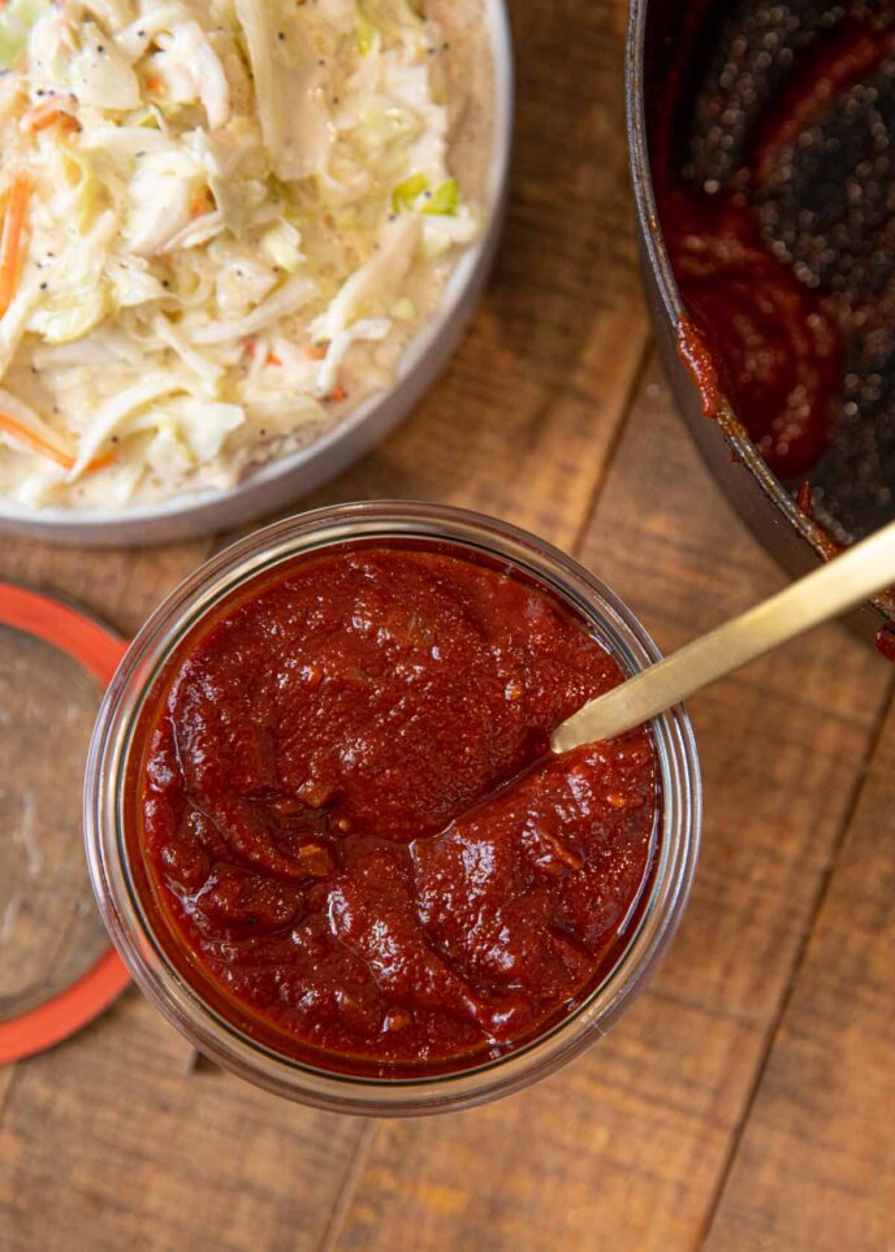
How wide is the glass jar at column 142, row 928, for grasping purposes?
11.0 cm
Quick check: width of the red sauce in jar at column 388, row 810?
9.2 cm
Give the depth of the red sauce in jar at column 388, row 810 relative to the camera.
33.2 cm
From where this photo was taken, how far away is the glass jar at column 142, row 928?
34.4 cm
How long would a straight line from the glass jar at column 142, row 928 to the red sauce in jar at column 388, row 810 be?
5.1 cm
